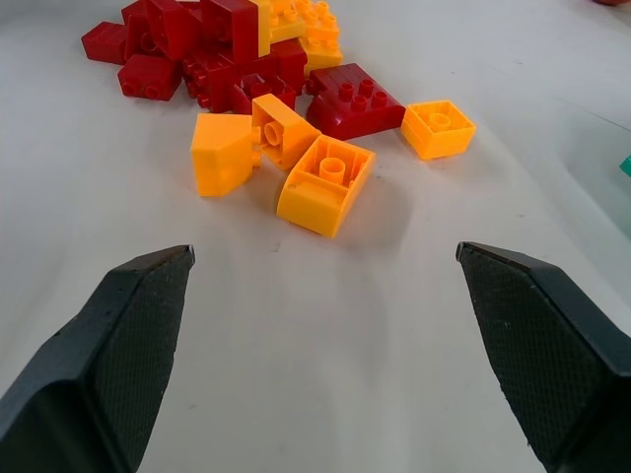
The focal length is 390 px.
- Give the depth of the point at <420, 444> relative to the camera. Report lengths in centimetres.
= 13.1
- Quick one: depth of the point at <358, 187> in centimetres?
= 18.9
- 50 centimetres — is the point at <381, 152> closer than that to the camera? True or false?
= true
